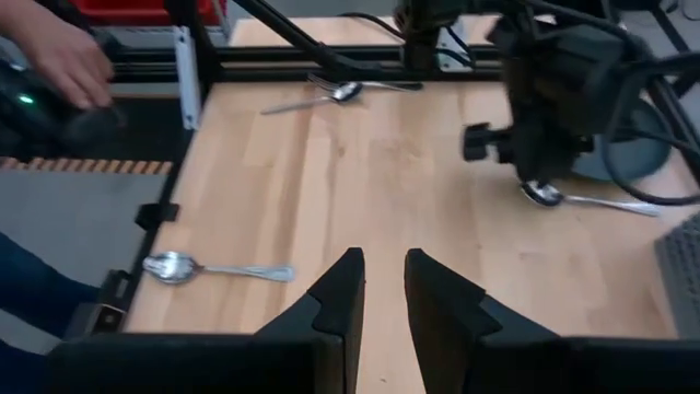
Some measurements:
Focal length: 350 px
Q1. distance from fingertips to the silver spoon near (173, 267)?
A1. 39.8 centimeters

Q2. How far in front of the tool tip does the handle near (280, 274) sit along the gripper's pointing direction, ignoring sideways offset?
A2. 27.6 centimeters

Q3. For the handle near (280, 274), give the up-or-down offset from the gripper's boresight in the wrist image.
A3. 18.3 centimeters down

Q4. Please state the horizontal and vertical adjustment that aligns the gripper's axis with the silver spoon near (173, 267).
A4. 22.9 centimeters left; 17.3 centimeters down

